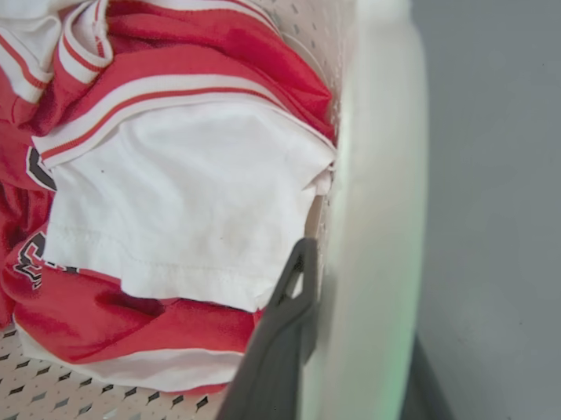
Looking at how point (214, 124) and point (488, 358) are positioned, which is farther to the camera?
point (488, 358)

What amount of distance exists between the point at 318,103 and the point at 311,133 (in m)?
0.027

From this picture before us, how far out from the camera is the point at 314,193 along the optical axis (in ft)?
0.579

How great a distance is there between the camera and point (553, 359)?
0.231 metres

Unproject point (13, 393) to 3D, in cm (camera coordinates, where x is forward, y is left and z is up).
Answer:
(20.2, 13.3, -9.2)

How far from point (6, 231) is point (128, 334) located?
94 millimetres

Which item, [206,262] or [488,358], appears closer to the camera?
[206,262]

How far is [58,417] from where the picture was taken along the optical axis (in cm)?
19.2

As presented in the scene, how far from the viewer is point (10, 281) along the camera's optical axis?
0.215 m

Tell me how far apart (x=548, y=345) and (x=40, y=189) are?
0.319 metres

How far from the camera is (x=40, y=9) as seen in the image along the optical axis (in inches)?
7.91

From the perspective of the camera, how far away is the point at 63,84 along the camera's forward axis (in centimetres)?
20.1

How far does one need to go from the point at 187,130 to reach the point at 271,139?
0.040m

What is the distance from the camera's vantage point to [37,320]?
0.210 metres

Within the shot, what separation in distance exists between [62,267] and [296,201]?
123 mm

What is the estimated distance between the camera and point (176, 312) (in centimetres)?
19.2

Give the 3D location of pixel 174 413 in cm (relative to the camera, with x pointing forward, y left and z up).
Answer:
(19.6, 5.3, -10.2)

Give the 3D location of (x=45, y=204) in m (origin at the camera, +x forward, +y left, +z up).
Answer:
(0.222, 0.125, 0.003)

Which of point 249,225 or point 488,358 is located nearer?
point 249,225

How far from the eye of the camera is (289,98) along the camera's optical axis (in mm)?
191

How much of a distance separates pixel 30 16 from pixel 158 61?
0.227 ft
